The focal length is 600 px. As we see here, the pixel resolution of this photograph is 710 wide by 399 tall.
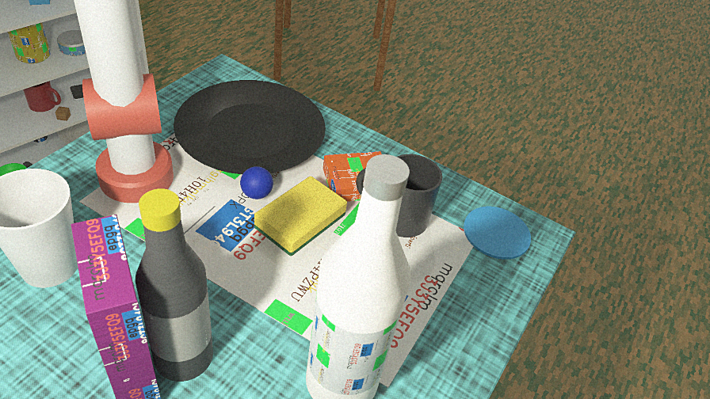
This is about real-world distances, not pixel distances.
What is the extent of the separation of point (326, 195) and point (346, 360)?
11.36 inches

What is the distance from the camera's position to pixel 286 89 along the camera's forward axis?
94.4cm

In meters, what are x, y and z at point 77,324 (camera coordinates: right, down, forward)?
(-0.295, 0.132, 0.637)

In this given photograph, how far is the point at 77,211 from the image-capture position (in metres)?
0.74

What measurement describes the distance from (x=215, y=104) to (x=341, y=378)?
51.1cm

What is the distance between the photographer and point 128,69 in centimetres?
64.6

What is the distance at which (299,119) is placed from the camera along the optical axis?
0.91m

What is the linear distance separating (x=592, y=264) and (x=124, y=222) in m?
1.46

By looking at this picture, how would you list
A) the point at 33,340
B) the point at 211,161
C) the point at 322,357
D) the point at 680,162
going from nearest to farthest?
1. the point at 322,357
2. the point at 33,340
3. the point at 211,161
4. the point at 680,162

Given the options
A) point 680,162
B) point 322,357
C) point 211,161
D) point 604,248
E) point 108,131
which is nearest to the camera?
point 322,357

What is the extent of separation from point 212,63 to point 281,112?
0.17 meters

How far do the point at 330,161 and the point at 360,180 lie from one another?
74 millimetres

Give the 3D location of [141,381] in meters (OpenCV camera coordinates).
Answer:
(-0.193, 0.165, 0.543)

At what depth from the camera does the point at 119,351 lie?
1.633 feet

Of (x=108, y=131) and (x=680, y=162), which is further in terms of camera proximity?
(x=680, y=162)

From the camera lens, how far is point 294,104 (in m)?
0.93

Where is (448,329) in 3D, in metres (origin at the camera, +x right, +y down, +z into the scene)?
(0.108, 0.149, 0.689)

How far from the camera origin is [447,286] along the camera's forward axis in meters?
0.73

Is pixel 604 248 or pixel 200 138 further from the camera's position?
pixel 604 248

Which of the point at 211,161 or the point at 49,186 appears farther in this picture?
the point at 211,161

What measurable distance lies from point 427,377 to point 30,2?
4.617 ft

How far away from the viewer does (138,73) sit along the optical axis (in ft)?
2.17

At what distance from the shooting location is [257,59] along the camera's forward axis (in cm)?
233.6
